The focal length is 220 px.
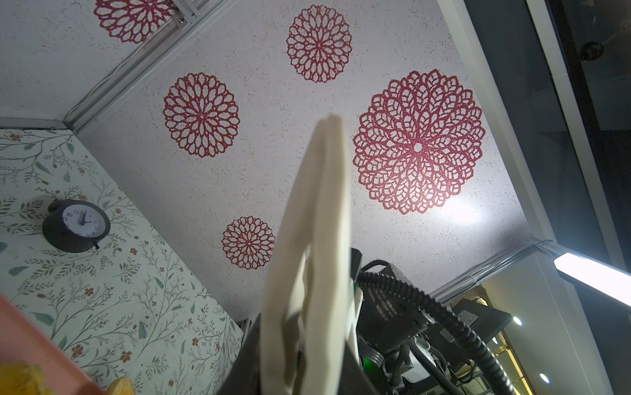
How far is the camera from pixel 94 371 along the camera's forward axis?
34.9 cm

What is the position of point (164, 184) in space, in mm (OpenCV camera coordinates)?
(-395, -30, 660)

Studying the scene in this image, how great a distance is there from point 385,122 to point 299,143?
0.833ft

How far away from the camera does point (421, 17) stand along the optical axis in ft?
1.892

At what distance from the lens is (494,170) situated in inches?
27.12

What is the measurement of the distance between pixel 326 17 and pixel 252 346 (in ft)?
2.268

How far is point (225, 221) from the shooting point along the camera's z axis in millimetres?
694

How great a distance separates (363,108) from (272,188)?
34.2 cm

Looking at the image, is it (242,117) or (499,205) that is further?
(499,205)

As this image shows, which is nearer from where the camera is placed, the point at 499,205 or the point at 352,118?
the point at 352,118

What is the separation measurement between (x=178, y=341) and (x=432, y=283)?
2.625 ft

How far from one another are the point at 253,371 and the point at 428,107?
747 millimetres

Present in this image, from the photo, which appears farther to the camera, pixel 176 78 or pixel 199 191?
pixel 199 191

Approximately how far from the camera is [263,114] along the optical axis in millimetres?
621

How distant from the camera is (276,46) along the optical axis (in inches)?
22.78

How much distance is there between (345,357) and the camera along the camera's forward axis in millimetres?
63

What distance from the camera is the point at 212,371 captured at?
1.759 ft

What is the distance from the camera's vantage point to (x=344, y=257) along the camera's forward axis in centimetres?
6.8

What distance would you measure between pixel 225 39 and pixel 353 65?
34.0 cm

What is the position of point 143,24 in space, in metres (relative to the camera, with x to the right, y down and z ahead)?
(-0.332, -0.345, 0.477)

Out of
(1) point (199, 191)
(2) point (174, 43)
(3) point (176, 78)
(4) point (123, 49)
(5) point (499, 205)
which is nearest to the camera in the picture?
(4) point (123, 49)

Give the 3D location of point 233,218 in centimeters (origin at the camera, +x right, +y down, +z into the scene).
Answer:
(-20.1, 6.6, 69.3)

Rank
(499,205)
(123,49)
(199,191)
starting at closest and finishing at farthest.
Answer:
(123,49) → (199,191) → (499,205)
